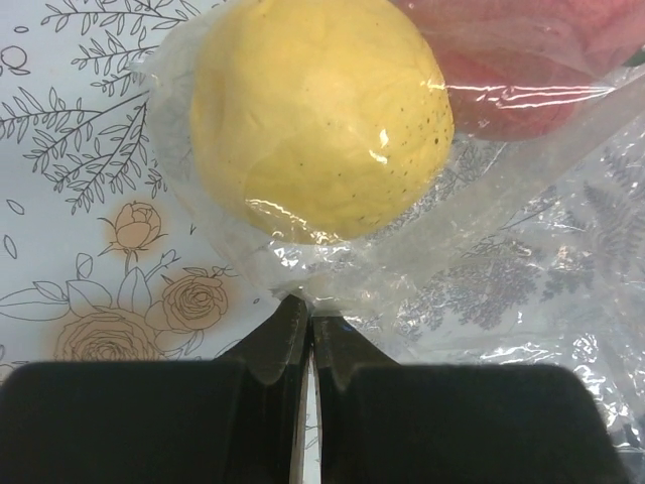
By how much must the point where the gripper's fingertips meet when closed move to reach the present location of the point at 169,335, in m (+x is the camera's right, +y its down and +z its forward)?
(-0.061, 0.020, 0.019)

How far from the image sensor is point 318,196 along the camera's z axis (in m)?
0.105

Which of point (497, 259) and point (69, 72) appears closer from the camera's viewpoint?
point (69, 72)

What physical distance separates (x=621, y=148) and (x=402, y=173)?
17.5cm

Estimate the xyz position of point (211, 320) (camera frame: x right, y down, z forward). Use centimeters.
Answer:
(-4.5, 3.2, 17.2)

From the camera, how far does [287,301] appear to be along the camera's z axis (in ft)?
0.398

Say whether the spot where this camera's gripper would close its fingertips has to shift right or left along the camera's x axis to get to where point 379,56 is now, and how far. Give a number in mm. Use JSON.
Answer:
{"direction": "right", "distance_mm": 18}

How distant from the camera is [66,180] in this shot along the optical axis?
139 millimetres

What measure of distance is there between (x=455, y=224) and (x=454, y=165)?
32 millimetres

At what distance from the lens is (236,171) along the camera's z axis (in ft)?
0.340

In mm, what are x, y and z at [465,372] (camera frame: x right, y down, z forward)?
(13, 11, 33)

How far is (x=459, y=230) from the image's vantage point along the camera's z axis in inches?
7.84

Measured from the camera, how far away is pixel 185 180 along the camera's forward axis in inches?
5.80

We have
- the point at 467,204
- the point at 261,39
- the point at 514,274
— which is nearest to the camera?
the point at 261,39

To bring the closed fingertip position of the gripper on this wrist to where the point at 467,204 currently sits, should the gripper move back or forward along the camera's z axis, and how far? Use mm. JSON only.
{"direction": "forward", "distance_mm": 46}

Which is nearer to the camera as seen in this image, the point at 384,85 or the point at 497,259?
the point at 384,85

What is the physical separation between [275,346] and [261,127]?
0.173ft

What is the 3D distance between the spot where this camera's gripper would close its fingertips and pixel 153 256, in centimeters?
6.4

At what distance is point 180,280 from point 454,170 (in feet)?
0.431

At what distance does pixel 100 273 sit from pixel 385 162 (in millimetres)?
117

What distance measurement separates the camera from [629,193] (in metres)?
0.221

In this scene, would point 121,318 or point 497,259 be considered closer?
point 121,318

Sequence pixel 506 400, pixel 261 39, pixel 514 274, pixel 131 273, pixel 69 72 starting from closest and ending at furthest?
1. pixel 506 400
2. pixel 261 39
3. pixel 69 72
4. pixel 131 273
5. pixel 514 274

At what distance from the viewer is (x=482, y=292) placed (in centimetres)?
21.2

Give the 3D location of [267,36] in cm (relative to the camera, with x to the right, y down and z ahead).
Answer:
(-1.2, -5.2, 9.7)

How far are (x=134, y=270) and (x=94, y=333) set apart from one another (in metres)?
0.031

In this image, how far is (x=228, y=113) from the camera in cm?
10.0
